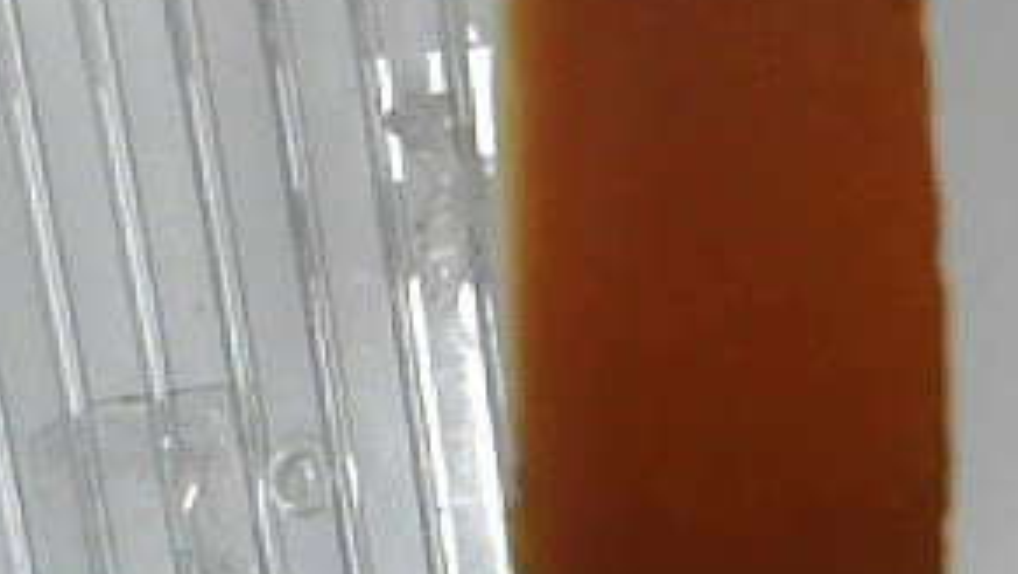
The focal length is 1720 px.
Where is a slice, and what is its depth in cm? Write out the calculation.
Location: (722, 183)
Opposite edges: (519, 439), (943, 430)
Size in pixels = sqrt((943 - 519)**2 + (439 - 430)**2) = 424 px
Real size ~ 2.0 cm
Depth = focal length * real size / size in pixels = 1720 * 2.0 / 424 = 8.1 cm
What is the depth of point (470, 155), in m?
0.221
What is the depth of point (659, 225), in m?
0.080
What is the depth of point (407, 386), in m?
0.226
